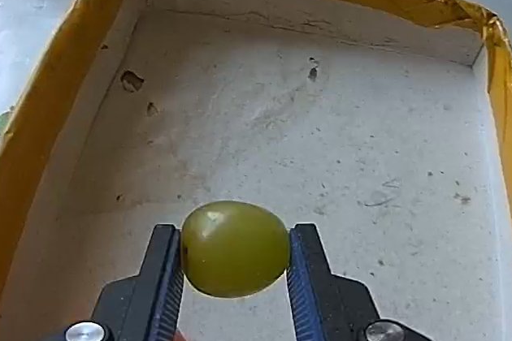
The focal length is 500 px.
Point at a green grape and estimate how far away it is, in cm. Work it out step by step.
Location: (232, 243)
Edges: (182, 248), (288, 248)
Size in pixels = 288 - 182 = 106 px
Physical size ~ 2.5 cm
Distance = focal length * physical size / size in pixels = 500 * 2.5 / 106 = 11.8 cm
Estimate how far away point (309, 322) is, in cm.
8.7
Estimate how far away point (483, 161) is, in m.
0.210
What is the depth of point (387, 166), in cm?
20.8
